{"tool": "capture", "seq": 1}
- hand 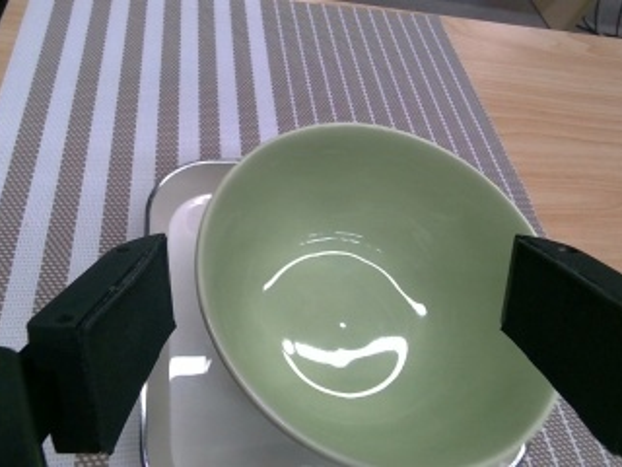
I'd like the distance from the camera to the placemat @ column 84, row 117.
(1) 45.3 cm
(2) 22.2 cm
2
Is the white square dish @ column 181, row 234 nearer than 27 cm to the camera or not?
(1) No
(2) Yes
2
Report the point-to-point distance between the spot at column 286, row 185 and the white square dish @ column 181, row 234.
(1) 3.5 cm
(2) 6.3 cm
2
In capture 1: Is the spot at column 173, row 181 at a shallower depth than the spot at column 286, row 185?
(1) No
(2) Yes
1
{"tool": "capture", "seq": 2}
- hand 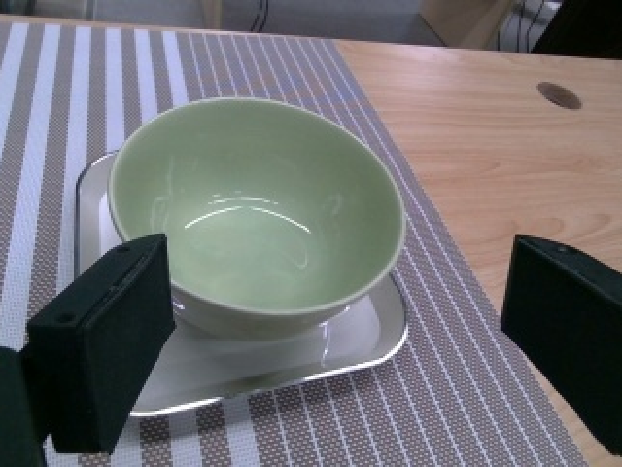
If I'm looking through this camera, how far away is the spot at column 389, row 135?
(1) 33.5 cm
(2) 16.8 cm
1
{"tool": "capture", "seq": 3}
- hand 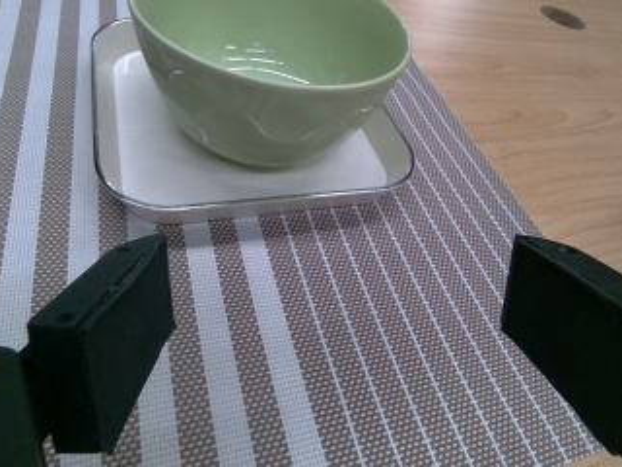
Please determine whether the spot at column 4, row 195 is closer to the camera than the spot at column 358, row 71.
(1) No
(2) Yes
2
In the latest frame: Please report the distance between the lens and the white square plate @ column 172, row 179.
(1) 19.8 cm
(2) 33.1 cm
1
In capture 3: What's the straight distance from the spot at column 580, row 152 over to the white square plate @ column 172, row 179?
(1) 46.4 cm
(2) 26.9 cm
2
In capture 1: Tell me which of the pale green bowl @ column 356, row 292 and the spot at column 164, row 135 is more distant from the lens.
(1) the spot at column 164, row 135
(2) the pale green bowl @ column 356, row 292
1
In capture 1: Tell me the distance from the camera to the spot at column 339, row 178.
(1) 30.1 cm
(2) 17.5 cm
2
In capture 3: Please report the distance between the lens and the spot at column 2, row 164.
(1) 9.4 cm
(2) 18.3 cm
2
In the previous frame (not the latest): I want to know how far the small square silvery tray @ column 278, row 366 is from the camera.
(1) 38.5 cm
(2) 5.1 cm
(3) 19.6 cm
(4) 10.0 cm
3
